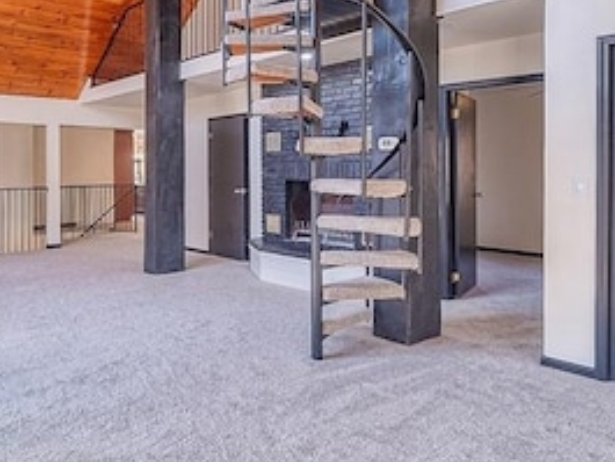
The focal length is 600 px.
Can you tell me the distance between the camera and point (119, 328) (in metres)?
4.34

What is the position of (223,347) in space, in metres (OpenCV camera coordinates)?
(-0.60, 0.76, 4.06)

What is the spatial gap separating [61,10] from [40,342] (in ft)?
15.7

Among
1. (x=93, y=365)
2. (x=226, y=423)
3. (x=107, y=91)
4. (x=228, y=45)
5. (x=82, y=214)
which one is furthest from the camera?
(x=82, y=214)

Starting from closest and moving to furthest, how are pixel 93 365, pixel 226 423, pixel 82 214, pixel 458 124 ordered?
1. pixel 226 423
2. pixel 93 365
3. pixel 458 124
4. pixel 82 214

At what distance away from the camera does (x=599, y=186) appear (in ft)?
12.8

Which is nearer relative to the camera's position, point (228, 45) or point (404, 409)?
point (404, 409)

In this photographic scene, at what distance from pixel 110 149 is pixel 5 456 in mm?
9954

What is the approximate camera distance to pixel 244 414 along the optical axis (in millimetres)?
3008

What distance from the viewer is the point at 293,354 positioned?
13.2ft

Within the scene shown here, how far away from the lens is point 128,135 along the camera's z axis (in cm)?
1190

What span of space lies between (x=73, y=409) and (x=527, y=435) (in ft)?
6.92

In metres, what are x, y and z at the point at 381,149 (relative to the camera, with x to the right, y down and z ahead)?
(0.46, -0.59, 4.35)

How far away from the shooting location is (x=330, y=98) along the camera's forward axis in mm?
6783

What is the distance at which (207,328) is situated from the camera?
4.49m

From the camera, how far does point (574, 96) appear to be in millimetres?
3957

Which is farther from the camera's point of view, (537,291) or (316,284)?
(537,291)

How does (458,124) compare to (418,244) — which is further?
(458,124)

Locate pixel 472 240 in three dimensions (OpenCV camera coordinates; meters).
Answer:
(1.51, 0.04, 6.46)

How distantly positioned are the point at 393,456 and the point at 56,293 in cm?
380

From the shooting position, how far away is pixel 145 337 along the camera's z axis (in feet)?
13.6

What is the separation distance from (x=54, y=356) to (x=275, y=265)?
2960mm

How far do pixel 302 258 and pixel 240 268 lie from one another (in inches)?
56.9
